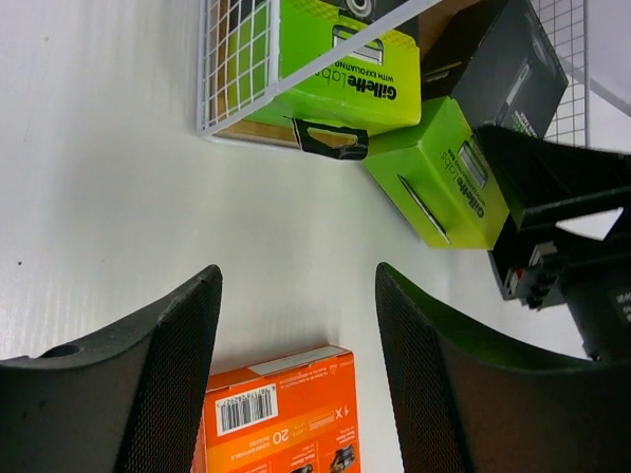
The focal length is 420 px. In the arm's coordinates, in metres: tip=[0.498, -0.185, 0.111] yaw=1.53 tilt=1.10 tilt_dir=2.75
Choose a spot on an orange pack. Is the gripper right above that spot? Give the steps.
Orange pack: at (279, 415)
Where the gripper would land: (198, 271)
Gap right in the picture ≈ 0.040 m
Gap up in the picture ≈ -0.079 m
Picture right, in the arm's axes = (cos(yaw), sin(yaw)) = (cos(1.53), sin(1.53)) = (0.041, 0.999)
Picture up, in the arm's axes = (-sin(yaw), cos(yaw)) = (-0.999, 0.041)
Move = gap right * picture right + gap up * picture up = 0.040 * (0.041, 0.999) + (-0.079) * (-0.999, 0.041) = (0.081, 0.037) m
Target = tip + move = (0.498, -0.185) + (0.081, 0.037) = (0.579, -0.148) m
Length of the move = sqrt(0.081^2 + 0.037^2) = 0.089 m
Lined up (within 0.02 m)? 0.089 >= 0.02, so no
